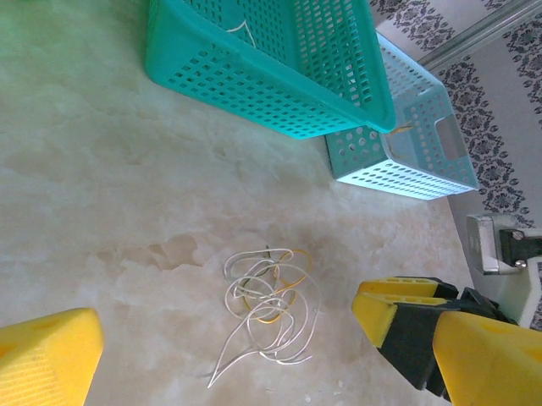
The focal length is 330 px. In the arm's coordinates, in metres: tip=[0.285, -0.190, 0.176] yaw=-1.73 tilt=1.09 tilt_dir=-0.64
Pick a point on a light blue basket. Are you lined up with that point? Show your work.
Light blue basket: pixel (373, 156)
Spot straight below the gripper: (95, 346)
Gap right in the picture ≈ 0.230 m
Gap up in the picture ≈ 0.202 m
Picture right, in the arm's axes = (cos(yaw), sin(yaw)) = (cos(-1.73), sin(-1.73)) = (-0.159, -0.987)
Picture up, in the arm's axes = (-sin(yaw), cos(yaw)) = (0.987, -0.159)
Move = gap right * picture right + gap up * picture up = 0.230 * (-0.159, -0.987) + 0.202 * (0.987, -0.159) = (0.163, -0.259) m
Goal = tip + move = (0.285, -0.190) + (0.163, -0.259) = (0.448, -0.449) m
Distance to move = sqrt(0.163^2 + (-0.259)^2) = 0.306 m
Lined up (within 0.02 m)? 0.306 >= 0.02, so no
